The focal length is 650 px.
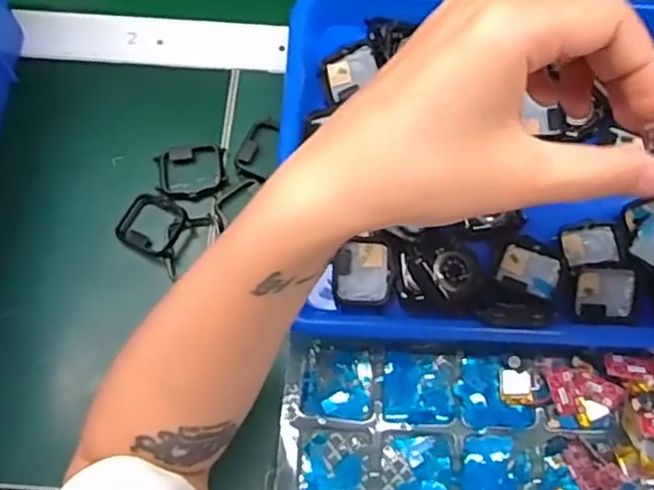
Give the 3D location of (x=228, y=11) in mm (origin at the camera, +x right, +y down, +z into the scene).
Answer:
(-77, -184, 529)

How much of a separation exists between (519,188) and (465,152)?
0.89 inches

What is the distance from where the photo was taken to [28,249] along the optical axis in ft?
1.555

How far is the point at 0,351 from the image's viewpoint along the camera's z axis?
1.502 feet

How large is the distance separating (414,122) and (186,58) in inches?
12.78

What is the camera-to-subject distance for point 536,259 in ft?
1.311

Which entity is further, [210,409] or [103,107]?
[103,107]

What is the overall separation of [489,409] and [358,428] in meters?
0.080

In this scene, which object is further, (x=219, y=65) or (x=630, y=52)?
(x=219, y=65)

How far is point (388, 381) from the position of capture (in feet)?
1.319

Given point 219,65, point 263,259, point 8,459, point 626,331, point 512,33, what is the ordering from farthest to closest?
point 219,65, point 8,459, point 626,331, point 263,259, point 512,33

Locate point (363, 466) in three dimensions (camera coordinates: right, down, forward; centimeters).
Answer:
(2.2, 13.3, 38.8)

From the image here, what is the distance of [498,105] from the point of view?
0.205 metres

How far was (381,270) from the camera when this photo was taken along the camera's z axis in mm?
407

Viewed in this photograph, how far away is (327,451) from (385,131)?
0.245 metres

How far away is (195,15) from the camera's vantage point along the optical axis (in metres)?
0.529

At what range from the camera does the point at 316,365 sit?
41.3 cm

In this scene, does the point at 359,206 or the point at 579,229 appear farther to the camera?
the point at 579,229

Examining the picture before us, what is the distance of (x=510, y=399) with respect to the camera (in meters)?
0.389

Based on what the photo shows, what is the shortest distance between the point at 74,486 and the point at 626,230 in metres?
0.343

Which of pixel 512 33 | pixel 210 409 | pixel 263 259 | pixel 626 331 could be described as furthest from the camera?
pixel 626 331

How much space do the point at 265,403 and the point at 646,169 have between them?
25.9 cm

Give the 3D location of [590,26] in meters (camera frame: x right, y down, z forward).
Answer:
(0.084, -0.069, 0.205)
